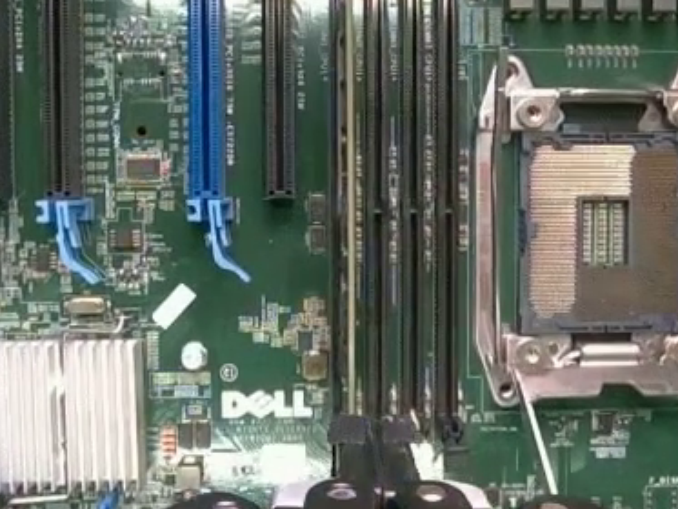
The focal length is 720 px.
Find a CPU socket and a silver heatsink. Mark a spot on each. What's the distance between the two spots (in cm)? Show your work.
CPU socket: pixel (598, 228), depth ≈ 21.1 cm
Silver heatsink: pixel (59, 411), depth ≈ 20.1 cm
Difference in the image plane ≈ 16.4 cm
Depth difference = 21.1 - 20.1 = 1.0 cm
Total distance = √(difference in the image plane² + depth difference²) = √(16.4² + 1.0²) = 16.4 cm
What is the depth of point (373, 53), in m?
0.206
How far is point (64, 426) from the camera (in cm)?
20.2
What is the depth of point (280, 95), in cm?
20.4
